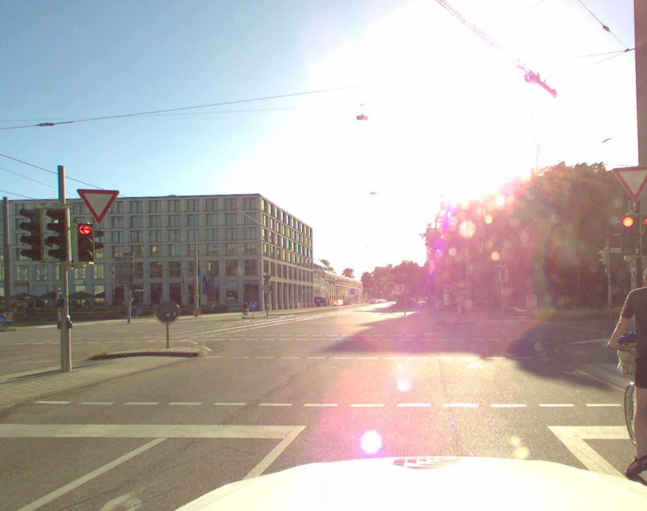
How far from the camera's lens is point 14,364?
13156mm

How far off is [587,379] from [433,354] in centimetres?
473

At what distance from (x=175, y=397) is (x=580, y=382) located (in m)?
7.11

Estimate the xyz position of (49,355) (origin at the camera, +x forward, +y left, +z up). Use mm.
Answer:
(15190, 8208, -3192)

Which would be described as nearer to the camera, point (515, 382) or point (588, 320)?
point (515, 382)

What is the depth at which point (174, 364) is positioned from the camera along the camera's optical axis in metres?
11.1

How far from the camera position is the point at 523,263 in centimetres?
3939

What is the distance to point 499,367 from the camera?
8.87m

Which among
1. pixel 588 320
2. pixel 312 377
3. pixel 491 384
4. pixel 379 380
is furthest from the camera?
pixel 588 320

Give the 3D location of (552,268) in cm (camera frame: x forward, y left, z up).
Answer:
(4425, -2656, -124)

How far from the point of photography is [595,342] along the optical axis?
39.0 feet

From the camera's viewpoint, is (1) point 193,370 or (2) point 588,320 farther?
(2) point 588,320

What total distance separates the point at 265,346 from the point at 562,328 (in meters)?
13.2

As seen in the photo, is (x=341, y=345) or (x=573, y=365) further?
(x=341, y=345)

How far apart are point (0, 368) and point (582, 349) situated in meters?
15.2

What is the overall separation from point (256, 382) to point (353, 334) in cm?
1080

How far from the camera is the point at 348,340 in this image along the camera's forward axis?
16.0 meters

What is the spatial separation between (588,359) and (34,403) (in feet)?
35.5

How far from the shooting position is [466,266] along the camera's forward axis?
3864 cm

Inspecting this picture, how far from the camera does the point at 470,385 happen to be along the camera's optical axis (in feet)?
23.3

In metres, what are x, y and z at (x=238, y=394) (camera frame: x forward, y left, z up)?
(7.42, 1.36, -2.33)

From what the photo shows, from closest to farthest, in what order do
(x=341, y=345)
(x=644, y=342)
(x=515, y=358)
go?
(x=644, y=342) → (x=515, y=358) → (x=341, y=345)

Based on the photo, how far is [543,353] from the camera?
34.9ft
